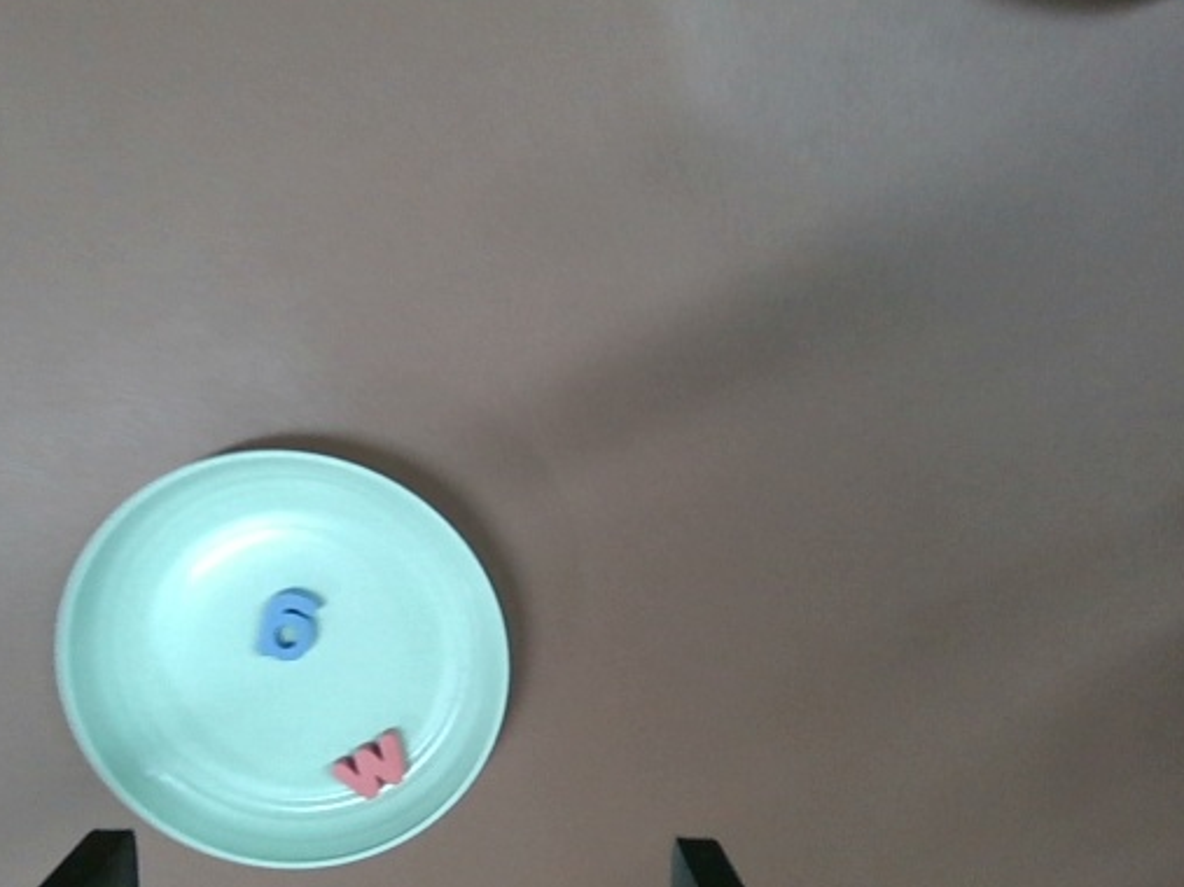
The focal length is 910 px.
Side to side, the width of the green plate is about 19.9cm.
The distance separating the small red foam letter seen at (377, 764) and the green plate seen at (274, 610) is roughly 9.0cm.
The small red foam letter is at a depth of 43.1cm.
